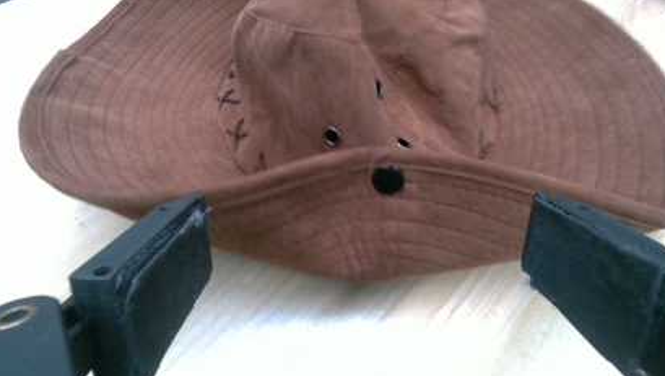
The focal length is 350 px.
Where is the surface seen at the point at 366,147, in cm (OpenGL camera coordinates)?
(1.3, 1.5, -13.4)

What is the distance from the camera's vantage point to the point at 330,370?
15.8 centimetres

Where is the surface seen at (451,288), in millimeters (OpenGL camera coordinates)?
(59, -50, -176)

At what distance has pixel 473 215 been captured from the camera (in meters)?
0.139

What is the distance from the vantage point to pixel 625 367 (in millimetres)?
70

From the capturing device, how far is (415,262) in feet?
0.478

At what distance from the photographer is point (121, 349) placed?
0.060 metres

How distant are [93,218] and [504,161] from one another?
0.246 meters

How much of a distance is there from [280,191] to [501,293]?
12.2cm

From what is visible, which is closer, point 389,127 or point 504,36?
point 389,127

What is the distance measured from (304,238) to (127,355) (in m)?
0.082

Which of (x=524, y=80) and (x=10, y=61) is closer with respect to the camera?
(x=524, y=80)

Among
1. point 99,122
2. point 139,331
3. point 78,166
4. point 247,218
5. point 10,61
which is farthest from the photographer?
point 10,61

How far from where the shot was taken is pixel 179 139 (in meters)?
0.206

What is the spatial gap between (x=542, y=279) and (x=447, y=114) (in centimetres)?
10.0

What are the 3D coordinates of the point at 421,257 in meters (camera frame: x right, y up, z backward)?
(0.037, -0.029, -0.145)

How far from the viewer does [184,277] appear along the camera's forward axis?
3.16 inches

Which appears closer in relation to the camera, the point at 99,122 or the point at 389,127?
the point at 389,127

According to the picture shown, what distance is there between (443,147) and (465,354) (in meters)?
0.094

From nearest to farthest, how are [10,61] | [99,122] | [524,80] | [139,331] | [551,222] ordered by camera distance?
[139,331]
[551,222]
[99,122]
[524,80]
[10,61]

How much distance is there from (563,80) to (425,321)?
18.2 cm

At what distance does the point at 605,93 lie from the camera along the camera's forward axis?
0.211 meters

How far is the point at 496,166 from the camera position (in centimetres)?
13.3
